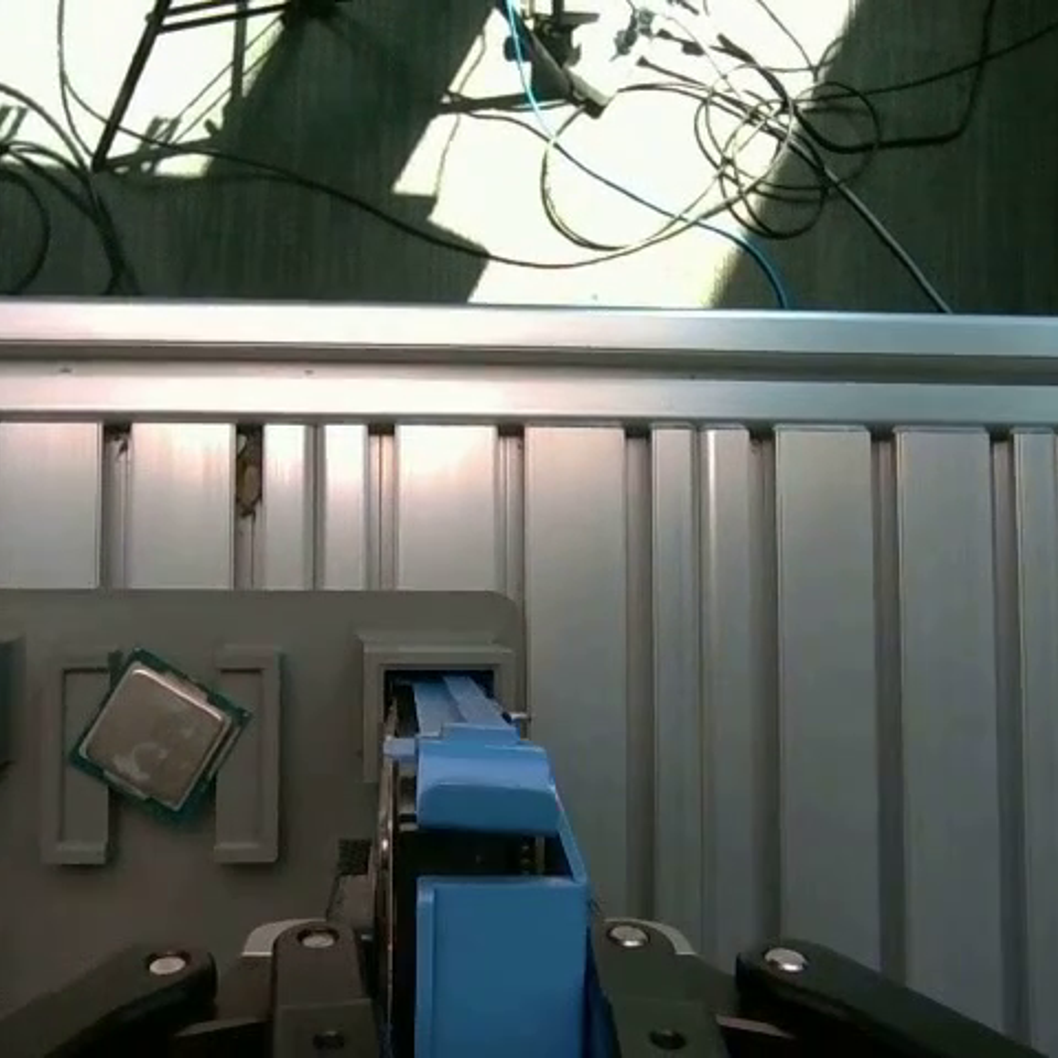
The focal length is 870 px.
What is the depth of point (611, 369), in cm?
27.3
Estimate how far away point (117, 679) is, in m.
0.241
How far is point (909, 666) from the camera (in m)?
0.273
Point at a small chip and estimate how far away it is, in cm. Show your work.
Location: (162, 732)
Opposite edges: (126, 792), (193, 680)
Span in pixels = sqrt((193 - 126)^2 + (792 - 680)^2) = 131 px
Actual span ≈ 3.6 cm
Depth = focal length * actual span / span in pixels = 870 * 3.6 / 131 = 23.9 cm
